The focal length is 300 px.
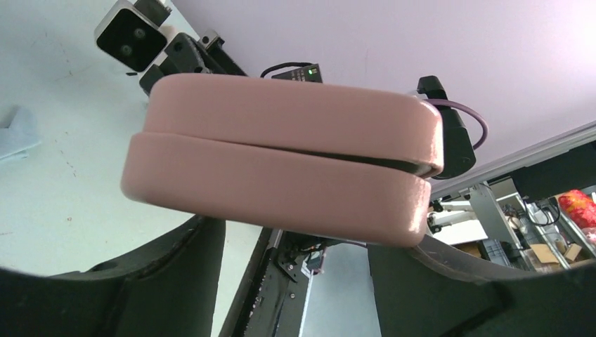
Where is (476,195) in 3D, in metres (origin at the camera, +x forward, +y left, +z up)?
(1.091, -0.645, -0.094)

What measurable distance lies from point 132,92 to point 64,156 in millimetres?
168

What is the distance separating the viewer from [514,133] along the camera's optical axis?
2.534ft

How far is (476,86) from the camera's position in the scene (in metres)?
0.73

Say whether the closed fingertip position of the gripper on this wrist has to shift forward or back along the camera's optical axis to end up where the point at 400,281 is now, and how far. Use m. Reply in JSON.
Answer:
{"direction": "back", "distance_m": 0.059}

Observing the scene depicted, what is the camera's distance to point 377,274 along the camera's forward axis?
0.386ft

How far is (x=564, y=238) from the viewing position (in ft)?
10.43

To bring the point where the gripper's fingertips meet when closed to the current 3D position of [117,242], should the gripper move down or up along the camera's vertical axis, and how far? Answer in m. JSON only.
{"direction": "down", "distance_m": 0.072}

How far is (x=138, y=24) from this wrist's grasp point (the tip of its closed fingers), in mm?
216

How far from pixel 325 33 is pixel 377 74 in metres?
0.16

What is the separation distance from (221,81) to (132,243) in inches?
14.98

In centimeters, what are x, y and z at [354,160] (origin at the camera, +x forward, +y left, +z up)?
(7.7, -1.4, 0.2)

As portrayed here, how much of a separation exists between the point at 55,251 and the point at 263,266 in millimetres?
326

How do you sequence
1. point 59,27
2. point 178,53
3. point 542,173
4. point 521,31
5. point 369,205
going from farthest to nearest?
1. point 542,173
2. point 521,31
3. point 59,27
4. point 178,53
5. point 369,205

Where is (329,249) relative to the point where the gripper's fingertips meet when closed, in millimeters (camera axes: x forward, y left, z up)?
(634, -79, -190)

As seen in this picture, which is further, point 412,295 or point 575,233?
point 575,233

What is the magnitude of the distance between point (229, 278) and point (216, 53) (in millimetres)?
361

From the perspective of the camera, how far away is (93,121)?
414 mm

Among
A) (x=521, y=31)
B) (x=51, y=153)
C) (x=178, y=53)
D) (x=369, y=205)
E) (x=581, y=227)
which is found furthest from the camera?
(x=581, y=227)

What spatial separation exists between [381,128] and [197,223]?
73 mm

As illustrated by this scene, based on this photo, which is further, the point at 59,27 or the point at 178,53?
the point at 59,27

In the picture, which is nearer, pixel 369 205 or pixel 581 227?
pixel 369 205

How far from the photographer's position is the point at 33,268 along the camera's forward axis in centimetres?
29.6

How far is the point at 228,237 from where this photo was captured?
0.53 meters

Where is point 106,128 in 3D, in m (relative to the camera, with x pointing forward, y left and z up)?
(0.425, 0.274, 0.059)

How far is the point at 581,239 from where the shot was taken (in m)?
3.05

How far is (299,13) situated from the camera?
71.0 centimetres
